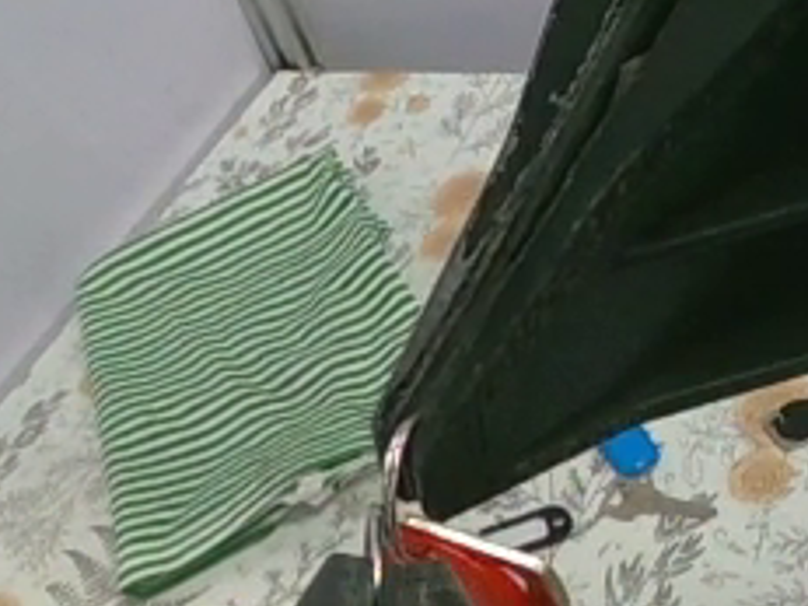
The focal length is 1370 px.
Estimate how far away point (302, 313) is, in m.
0.764
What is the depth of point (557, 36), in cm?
15.5
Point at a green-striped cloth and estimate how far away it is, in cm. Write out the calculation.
Location: (243, 324)
Endpoints: (102, 436), (405, 284)
Size in the image = √((405 - 102)² + (436 - 284)²) = 339 px
Real size ≈ 18.8 cm
Depth = focal length · real size / size in the image = 1370 · 18.8 / 339 = 76.0 cm
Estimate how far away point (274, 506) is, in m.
0.661
